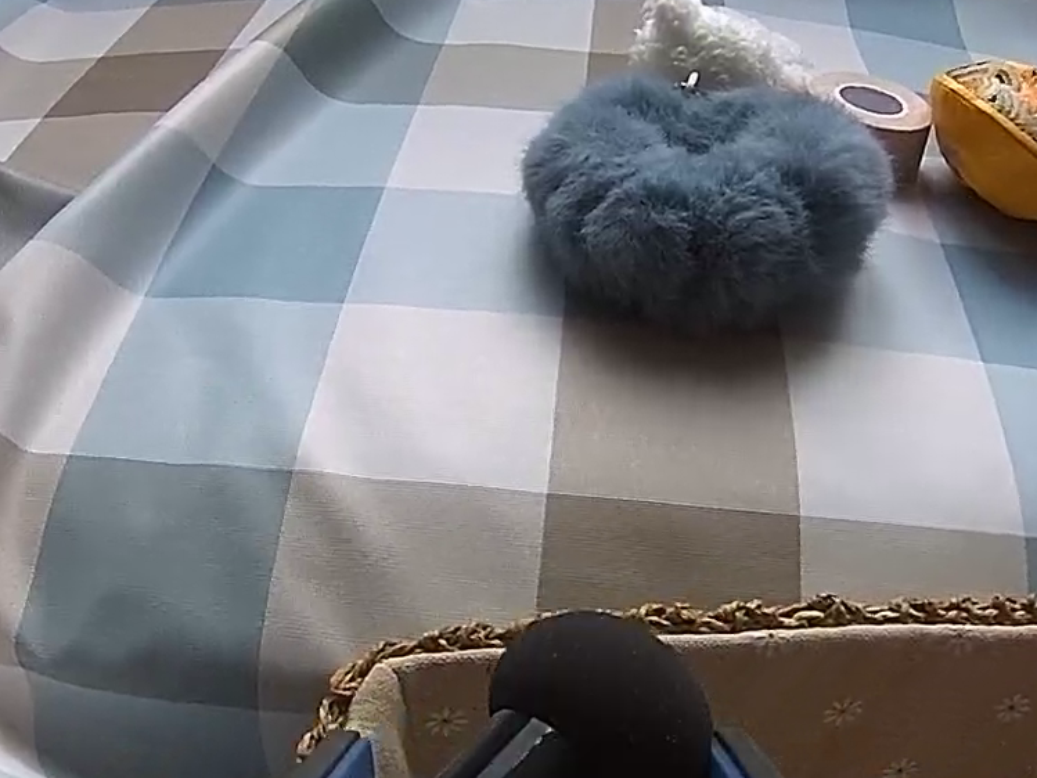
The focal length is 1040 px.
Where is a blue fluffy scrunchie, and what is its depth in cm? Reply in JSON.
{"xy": [691, 213], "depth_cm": 26.1}
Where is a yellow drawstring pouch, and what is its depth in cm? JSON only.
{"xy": [1015, 132], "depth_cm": 29.6}
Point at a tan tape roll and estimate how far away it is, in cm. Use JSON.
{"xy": [899, 119], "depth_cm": 33.5}
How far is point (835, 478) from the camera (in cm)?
25.4
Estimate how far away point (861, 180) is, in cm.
26.4
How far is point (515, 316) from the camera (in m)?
0.286
